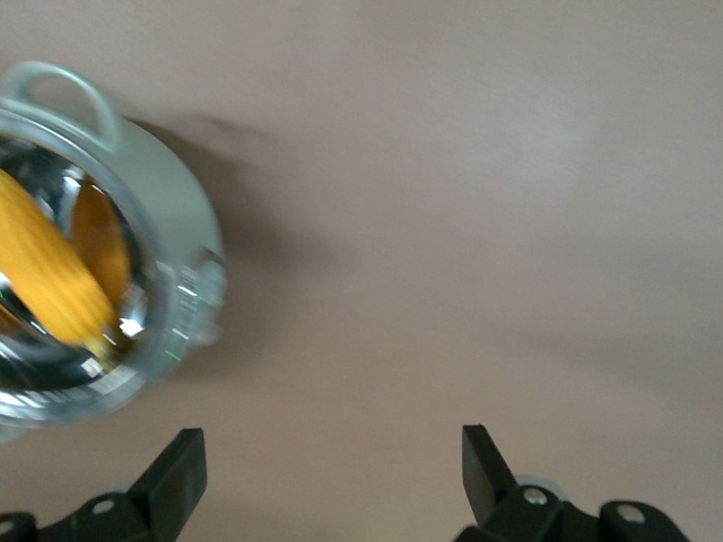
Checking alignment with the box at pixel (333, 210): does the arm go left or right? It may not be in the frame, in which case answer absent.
absent
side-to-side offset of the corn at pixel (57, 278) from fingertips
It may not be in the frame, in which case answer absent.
Left 8.1 in.
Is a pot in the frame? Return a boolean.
True
